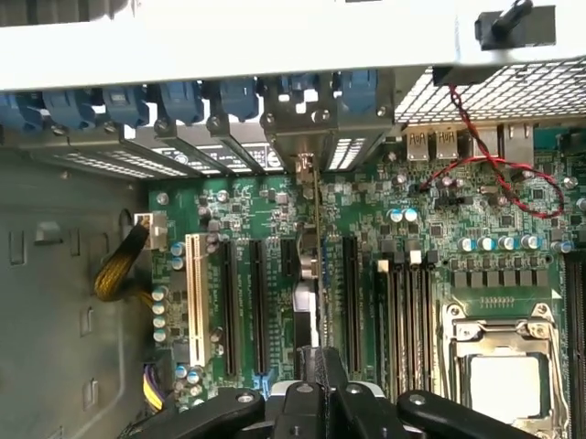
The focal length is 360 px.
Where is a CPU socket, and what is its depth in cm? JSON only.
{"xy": [501, 368], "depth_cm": 23.0}
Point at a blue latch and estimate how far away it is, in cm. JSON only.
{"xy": [126, 107], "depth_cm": 12.4}
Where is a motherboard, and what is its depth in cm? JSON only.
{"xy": [444, 292], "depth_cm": 23.7}
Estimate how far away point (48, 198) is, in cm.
16.5
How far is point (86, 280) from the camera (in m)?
0.19
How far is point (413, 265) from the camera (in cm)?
22.5
